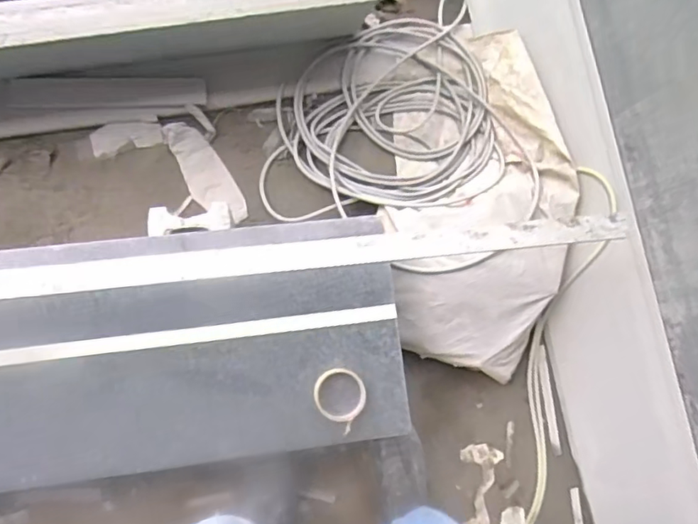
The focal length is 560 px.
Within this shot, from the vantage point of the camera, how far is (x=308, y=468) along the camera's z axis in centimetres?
113.0

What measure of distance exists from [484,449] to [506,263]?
406 millimetres

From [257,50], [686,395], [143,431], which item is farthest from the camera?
[257,50]

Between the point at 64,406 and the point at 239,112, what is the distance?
2.203ft

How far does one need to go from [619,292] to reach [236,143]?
2.695 feet

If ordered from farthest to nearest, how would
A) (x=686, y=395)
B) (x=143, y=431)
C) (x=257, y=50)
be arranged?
(x=257, y=50) > (x=686, y=395) > (x=143, y=431)

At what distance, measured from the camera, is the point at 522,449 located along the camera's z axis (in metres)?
1.199

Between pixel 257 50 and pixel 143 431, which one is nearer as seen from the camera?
pixel 143 431

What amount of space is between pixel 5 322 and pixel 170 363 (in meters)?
0.283

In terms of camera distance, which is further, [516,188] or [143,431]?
[516,188]

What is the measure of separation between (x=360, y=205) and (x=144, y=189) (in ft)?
1.525

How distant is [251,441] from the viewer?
0.943m

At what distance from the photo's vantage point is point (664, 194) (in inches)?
39.07

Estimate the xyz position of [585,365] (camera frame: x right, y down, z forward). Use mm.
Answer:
(474, 207, 1124)

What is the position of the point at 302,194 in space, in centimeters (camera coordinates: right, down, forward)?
(-9.8, -14.3, 118.2)

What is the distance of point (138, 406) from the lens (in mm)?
943

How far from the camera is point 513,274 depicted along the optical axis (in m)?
1.097

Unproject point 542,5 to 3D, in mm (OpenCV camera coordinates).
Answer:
(383, -509, 1110)

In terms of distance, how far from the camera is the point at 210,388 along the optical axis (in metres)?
0.949

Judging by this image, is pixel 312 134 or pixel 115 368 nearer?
pixel 115 368

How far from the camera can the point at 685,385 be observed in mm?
1059

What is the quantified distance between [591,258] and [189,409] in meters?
0.782

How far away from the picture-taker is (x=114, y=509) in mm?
1060
